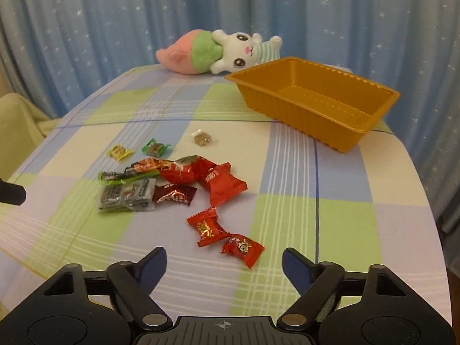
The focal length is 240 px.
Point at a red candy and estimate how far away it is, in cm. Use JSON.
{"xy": [243, 247], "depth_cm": 22.7}
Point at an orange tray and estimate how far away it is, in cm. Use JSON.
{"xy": [335, 106], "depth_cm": 42.2}
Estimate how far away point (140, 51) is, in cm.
79.5
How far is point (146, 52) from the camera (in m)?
0.795
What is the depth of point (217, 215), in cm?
27.5
